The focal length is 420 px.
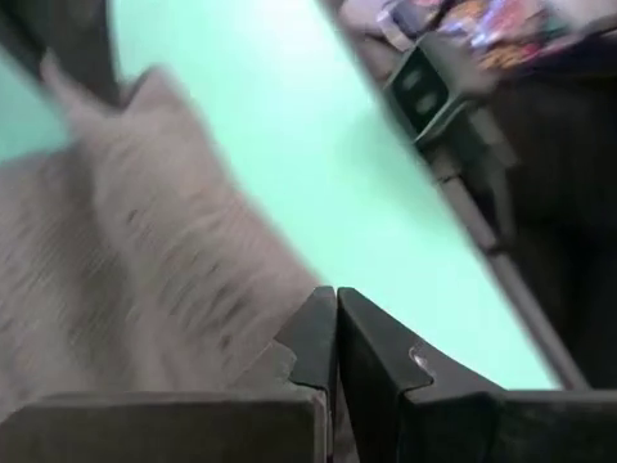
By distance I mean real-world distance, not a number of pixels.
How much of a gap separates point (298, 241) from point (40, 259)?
0.105 m

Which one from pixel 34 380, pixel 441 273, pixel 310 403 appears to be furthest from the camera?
pixel 441 273

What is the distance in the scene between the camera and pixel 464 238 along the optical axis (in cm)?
21.2

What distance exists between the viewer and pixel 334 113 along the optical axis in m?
0.241

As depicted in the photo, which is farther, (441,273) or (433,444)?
(441,273)

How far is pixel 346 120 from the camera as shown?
9.48 inches

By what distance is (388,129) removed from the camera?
24.5 centimetres

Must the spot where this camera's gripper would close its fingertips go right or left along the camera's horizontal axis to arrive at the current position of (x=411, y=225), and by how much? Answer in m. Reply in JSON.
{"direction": "right", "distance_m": 0.044}

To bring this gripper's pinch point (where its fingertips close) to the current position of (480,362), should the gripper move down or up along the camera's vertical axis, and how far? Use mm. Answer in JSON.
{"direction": "down", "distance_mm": 34}

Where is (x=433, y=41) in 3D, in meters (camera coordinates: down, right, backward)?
(-0.098, 0.065, -0.217)

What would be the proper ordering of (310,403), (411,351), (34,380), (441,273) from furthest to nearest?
1. (441,273)
2. (34,380)
3. (411,351)
4. (310,403)

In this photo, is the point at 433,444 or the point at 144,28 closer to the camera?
the point at 433,444

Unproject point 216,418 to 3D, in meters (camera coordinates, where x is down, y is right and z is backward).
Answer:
(0.016, -0.008, -0.035)

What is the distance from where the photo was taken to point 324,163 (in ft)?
0.714

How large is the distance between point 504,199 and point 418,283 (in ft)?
0.218

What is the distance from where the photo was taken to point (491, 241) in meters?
0.217

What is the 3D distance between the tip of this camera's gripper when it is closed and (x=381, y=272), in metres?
0.082

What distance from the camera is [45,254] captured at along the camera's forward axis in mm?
161

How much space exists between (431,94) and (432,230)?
0.240ft

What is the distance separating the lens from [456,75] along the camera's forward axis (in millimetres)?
208

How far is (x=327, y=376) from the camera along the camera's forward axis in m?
0.063

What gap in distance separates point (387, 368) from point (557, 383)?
0.512 ft

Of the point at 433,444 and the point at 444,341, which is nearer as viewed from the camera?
the point at 433,444

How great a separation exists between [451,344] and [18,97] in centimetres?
23.0

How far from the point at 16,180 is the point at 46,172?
0.013 meters

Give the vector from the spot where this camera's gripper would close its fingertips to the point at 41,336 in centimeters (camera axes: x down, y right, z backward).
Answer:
(1.7, -10.2, -3.5)

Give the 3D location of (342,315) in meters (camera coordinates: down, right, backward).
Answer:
(0.018, 0.007, -0.090)
